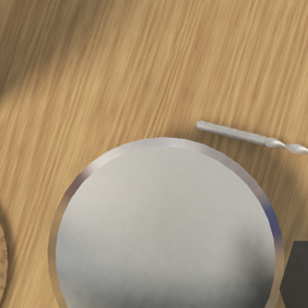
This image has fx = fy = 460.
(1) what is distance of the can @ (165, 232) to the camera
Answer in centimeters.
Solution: Roughly 16.3 centimeters from the viewpoint.
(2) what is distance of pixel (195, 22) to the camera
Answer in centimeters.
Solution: Roughly 20.9 centimeters from the viewpoint.
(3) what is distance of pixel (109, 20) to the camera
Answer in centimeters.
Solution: Roughly 21.0 centimeters from the viewpoint.
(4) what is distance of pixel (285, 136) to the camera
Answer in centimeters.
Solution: Roughly 20.1 centimeters from the viewpoint.
